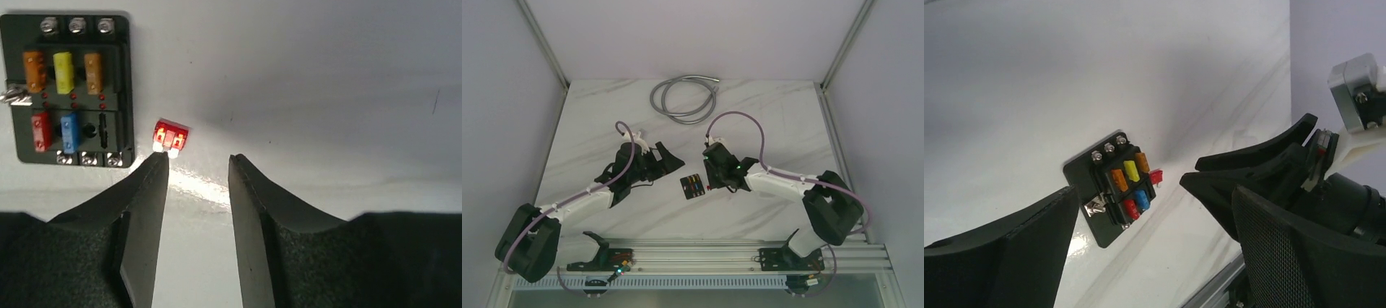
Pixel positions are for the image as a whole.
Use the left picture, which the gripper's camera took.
Operator: Sideways, where's the loose red fuse @ (169, 137) compared to the fingertips? Tell me briefly.
Robot: 1.4 cm to the left.
Operator: Would moving the gripper 6.9 cm in its pointing direction leave it still before the loose red fuse @ (169, 137)? True or false?
Robot: false
